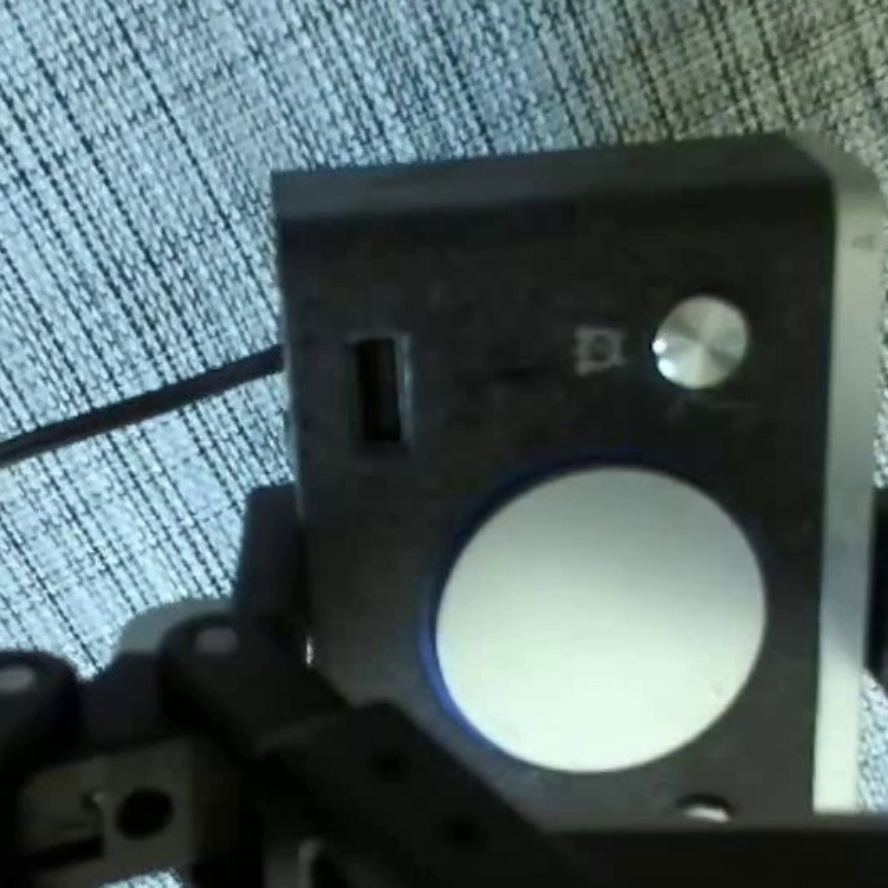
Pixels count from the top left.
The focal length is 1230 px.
How much is the width of the round button? Answer: About 39 millimetres
At what distance from the camera does the round button appear? Answer: About 143 millimetres
What's the depth of the black digital clock in this frame? Answer: About 138 millimetres
